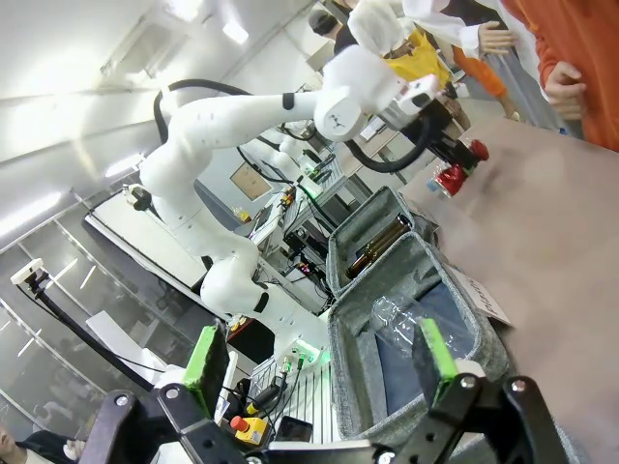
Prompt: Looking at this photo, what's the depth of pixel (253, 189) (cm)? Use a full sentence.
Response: The camera sees pixel (253, 189) at a depth of 364.4 centimetres.

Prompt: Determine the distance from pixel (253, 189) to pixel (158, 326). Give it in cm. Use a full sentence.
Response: The estimated distance from pixel (158, 326) to pixel (253, 189) is 196.1 centimetres.

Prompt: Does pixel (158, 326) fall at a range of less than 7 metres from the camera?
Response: yes

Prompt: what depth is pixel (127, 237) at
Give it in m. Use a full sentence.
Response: From the lens, pixel (127, 237) is about 3.840 metres away.

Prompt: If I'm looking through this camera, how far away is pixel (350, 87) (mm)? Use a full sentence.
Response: In camera coordinates, pixel (350, 87) has a depth of 567 millimetres.

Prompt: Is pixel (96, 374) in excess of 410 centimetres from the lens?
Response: no

